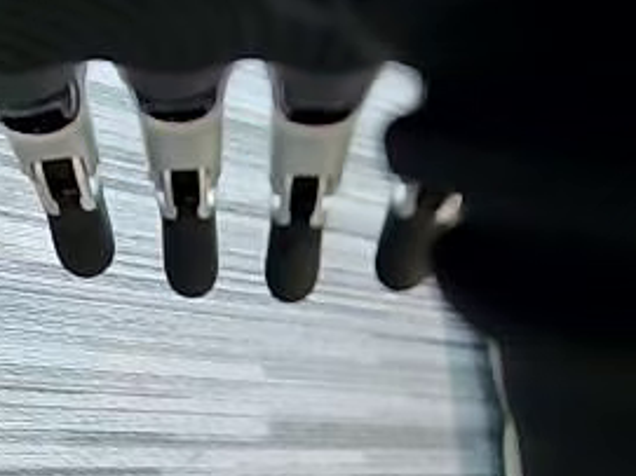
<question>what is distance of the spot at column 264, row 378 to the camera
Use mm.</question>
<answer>811 mm</answer>
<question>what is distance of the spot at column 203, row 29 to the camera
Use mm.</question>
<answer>87 mm</answer>
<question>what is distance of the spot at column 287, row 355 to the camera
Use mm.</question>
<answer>842 mm</answer>
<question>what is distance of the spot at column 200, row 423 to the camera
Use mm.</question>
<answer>744 mm</answer>
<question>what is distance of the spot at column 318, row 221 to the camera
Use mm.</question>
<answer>155 mm</answer>
